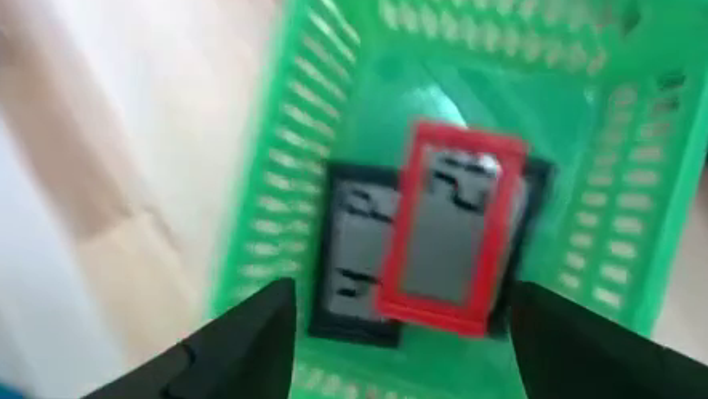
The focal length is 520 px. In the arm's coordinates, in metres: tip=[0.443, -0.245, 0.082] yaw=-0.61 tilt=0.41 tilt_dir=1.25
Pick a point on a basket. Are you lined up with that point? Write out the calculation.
Basket: at (564, 48)
Where the gripper would land: (410, 277)
Gap right in the picture ~ 0.049 m
Gap up in the picture ~ 0.073 m
Picture right, in the arm's axes = (cos(yaw), sin(yaw)) = (cos(-0.61), sin(-0.61)) = (0.820, -0.573)
Picture up, in the arm's axes = (-sin(yaw), cos(yaw)) = (0.573, 0.820)
Move = gap right * picture right + gap up * picture up = 0.049 * (0.820, -0.573) + 0.073 * (0.573, 0.820) = (0.082, 0.032) m
Target = tip + move = (0.443, -0.245) + (0.082, 0.032) = (0.525, -0.213) m
Distance to move = sqrt(0.082**2 + 0.032**2) = 0.088 m
Lined up (within 0.02 m)? 0.088 >= 0.02, so no
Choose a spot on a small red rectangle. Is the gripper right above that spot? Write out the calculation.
Small red rectangle: at (460, 319)
Where the gripper would land: (410, 277)
Gap right in the picture ~ 0.015 m
Gap up in the picture ~ -0.013 m
Picture right, in the arm's axes = (cos(yaw), sin(yaw)) = (cos(-0.61), sin(-0.61)) = (0.820, -0.573)
Picture up, in the arm's axes = (-sin(yaw), cos(yaw)) = (0.573, 0.820)
Move = gap right * picture right + gap up * picture up = 0.015 * (0.820, -0.573) + (-0.013) * (0.573, 0.820) = (0.005, -0.019) m
Target = tip + move = (0.443, -0.245) + (0.005, -0.019) = (0.448, -0.264) m
Distance to move = sqrt(0.005**2 + (-0.019)**2) = 0.01965 m
Lined up (within 0.02 m)? 0.01965 < 0.02, so yes
